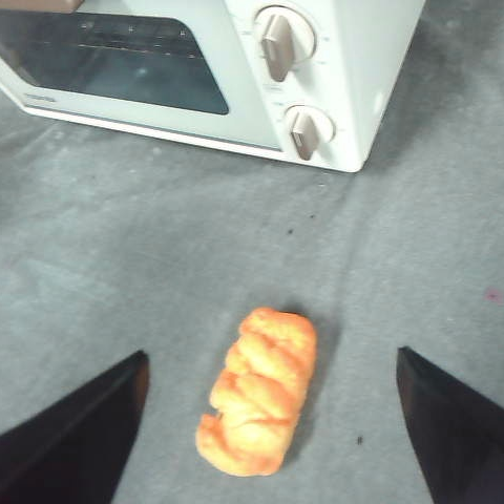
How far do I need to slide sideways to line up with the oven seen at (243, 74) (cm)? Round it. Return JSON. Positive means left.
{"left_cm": 2}
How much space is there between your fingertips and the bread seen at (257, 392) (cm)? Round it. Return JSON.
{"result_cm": 18}
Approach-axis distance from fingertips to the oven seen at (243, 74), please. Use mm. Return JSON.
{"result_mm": 229}
